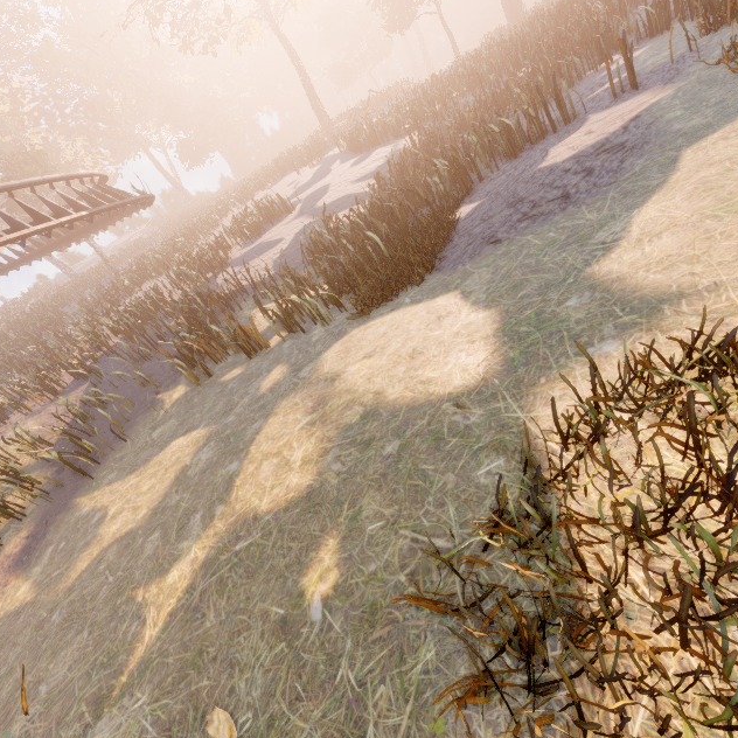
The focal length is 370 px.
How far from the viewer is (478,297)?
17.0 ft

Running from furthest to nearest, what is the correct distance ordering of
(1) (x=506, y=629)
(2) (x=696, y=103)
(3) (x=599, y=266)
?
1. (2) (x=696, y=103)
2. (3) (x=599, y=266)
3. (1) (x=506, y=629)

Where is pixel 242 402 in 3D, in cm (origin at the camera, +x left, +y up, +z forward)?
(261, -69, 768)

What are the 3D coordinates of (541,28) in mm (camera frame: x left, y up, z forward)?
(-9374, 18528, 20320)

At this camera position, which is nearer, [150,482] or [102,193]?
[150,482]

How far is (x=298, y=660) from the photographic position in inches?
103

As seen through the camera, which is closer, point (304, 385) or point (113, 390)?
point (304, 385)

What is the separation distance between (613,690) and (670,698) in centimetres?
19

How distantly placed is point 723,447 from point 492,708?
1866mm

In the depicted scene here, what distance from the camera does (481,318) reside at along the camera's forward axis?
185 inches

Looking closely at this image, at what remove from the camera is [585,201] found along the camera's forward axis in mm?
5511

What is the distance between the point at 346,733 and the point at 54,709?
145 inches

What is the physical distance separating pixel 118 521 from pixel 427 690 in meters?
6.66

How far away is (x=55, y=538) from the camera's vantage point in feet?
25.3

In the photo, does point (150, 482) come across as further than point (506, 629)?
Yes

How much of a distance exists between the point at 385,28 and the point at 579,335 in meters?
41.9

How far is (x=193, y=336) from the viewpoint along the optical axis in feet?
35.4

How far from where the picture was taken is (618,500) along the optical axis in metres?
2.02

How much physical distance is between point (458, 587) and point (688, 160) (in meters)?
5.80

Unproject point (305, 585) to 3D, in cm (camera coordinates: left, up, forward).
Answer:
(52, -178, 308)

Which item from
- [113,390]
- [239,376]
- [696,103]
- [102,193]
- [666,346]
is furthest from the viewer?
[102,193]

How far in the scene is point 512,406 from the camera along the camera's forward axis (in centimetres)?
326

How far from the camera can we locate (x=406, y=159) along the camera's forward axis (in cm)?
1577
